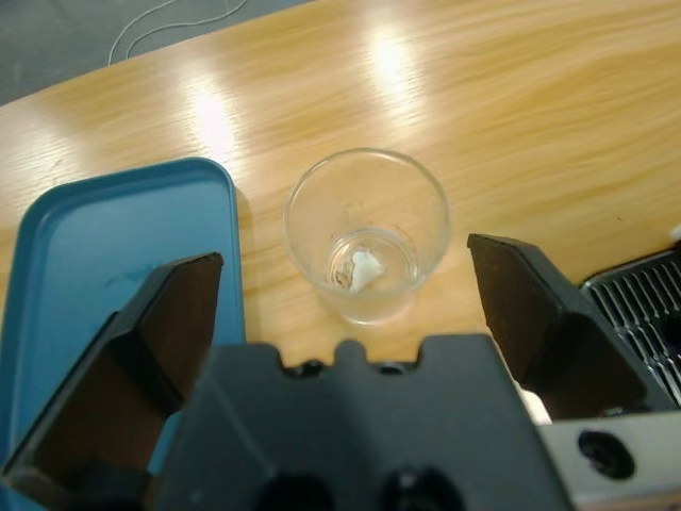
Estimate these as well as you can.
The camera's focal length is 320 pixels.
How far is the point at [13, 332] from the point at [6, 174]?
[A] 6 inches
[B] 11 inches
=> A
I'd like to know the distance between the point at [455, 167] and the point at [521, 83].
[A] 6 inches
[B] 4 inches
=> B
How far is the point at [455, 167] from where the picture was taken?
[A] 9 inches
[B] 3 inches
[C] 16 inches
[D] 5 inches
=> A
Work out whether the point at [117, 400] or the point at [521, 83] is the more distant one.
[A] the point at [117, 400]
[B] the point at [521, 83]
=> B
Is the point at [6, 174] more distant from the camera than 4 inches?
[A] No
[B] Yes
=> B
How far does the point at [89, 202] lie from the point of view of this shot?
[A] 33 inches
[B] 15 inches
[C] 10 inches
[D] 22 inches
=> C
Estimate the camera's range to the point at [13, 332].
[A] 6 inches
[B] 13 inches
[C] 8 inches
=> C
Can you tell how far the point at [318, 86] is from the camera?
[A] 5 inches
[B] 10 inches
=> B
